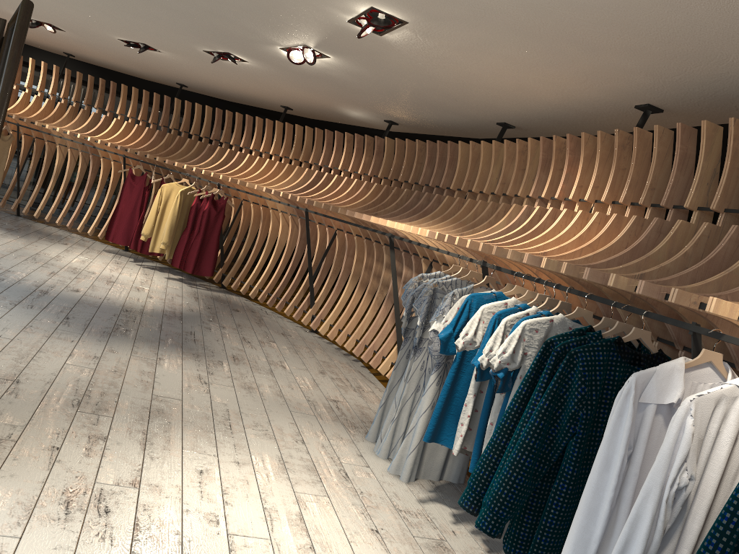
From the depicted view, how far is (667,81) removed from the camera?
3799 millimetres

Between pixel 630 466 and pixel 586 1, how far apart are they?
2135 millimetres

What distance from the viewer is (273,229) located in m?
8.88

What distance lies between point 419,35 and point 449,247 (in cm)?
188

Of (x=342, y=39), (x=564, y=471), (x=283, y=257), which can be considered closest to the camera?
(x=564, y=471)

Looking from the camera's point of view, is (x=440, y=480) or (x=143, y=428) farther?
(x=440, y=480)

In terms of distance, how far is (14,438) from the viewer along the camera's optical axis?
3051mm

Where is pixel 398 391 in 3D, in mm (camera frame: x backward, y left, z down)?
(-4301, -196, 843)

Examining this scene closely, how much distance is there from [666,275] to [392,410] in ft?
6.37

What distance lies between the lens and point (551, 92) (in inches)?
186

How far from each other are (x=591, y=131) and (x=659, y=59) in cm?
204

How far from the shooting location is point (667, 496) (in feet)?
6.66

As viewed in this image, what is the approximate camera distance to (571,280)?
3.76 metres

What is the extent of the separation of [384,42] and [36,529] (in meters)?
3.75

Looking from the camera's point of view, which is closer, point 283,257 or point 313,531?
point 313,531

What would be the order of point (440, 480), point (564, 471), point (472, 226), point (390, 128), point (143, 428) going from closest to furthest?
point (564, 471)
point (143, 428)
point (440, 480)
point (472, 226)
point (390, 128)

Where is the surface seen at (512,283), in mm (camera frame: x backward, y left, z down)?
(-4692, -1045, 126)

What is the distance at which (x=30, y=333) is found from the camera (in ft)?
15.4

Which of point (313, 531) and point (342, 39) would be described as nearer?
point (313, 531)

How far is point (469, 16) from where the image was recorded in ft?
12.2

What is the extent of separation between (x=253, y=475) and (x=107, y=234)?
6.88 metres

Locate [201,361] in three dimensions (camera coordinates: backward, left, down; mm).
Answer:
(-5246, 1376, 785)

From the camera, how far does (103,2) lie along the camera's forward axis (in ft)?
19.9
